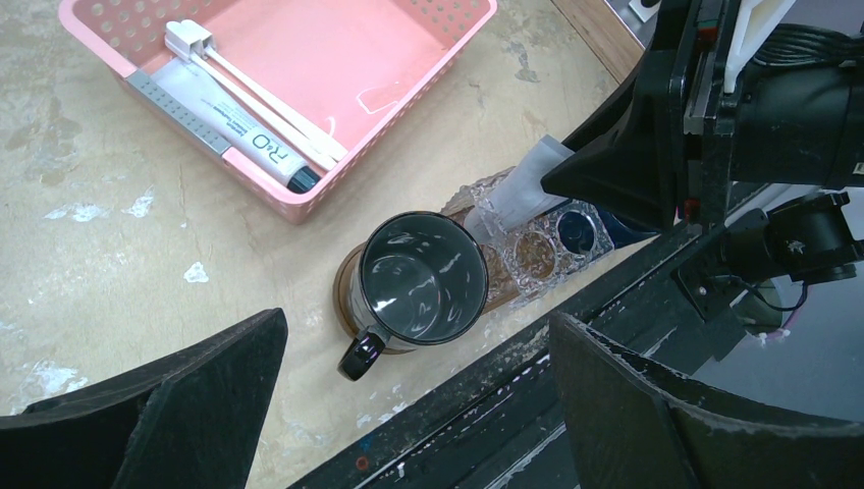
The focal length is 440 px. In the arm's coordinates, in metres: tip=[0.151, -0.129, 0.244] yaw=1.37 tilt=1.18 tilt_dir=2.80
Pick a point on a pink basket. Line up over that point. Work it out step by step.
Pink basket: at (349, 56)
Where the gripper would land: (353, 351)
Error right in the picture ≈ -0.009 m
Error up in the picture ≈ 0.301 m
Picture right, in the arm's axes = (cos(yaw), sin(yaw)) = (cos(1.37), sin(1.37)) = (0.199, 0.980)
Picture up, in the arm's axes = (-sin(yaw), cos(yaw)) = (-0.980, 0.199)
Move = error right × picture right + error up × picture up = -0.009 × (0.199, 0.980) + 0.301 × (-0.980, 0.199) = (-0.297, 0.051) m
Target = tip + move = (0.151, -0.129) + (-0.297, 0.051) = (-0.146, -0.078) m
Length of the move = √((-0.297)² + 0.051²) = 0.301 m
Lined up before moving (within 0.02 m)? 0.301 ≥ 0.02, so no
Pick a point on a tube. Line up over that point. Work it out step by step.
Tube: at (184, 80)
Where the gripper would land: (353, 351)
Error right in the picture ≈ -0.147 m
Error up in the picture ≈ 0.227 m
Picture right, in the arm's axes = (cos(yaw), sin(yaw)) = (cos(1.37), sin(1.37)) = (0.199, 0.980)
Picture up, in the arm's axes = (-sin(yaw), cos(yaw)) = (-0.980, 0.199)
Move = error right × picture right + error up × picture up = -0.147 × (0.199, 0.980) + 0.227 × (-0.980, 0.199) = (-0.252, -0.099) m
Target = tip + move = (0.151, -0.129) + (-0.252, -0.099) = (-0.101, -0.228) m
Length of the move = √((-0.252)² + (-0.099)²) = 0.271 m
Lined up before moving (within 0.02 m)? 0.271 ≥ 0.02, so no
